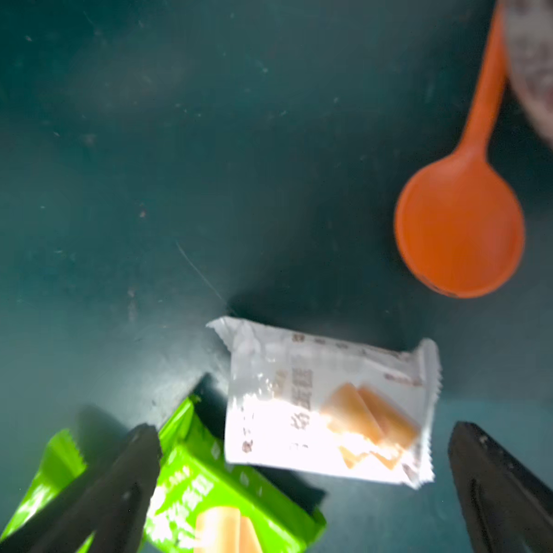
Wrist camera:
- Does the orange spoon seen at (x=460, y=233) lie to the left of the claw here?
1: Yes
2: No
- 2
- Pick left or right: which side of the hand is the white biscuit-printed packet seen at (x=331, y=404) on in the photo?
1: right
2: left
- 1
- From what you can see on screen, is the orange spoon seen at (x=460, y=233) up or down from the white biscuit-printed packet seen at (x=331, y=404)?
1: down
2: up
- 2
